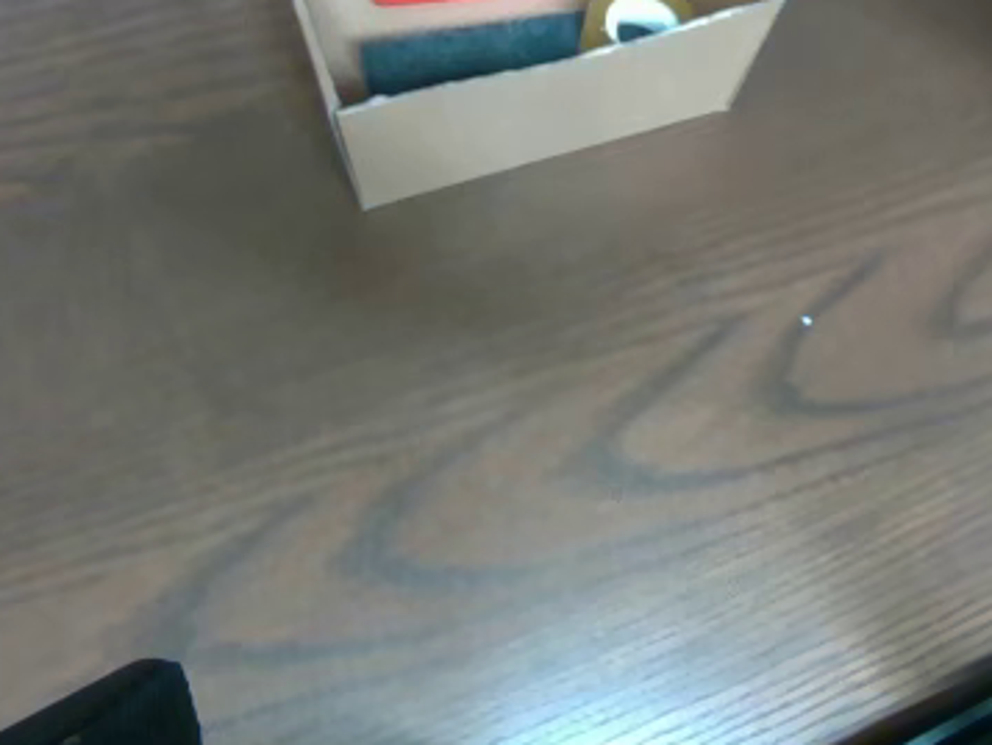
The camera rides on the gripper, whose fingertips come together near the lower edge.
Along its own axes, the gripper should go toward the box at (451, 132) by 6 centimetres to the left and 0 centimetres up.
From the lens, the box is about 38 centimetres away.
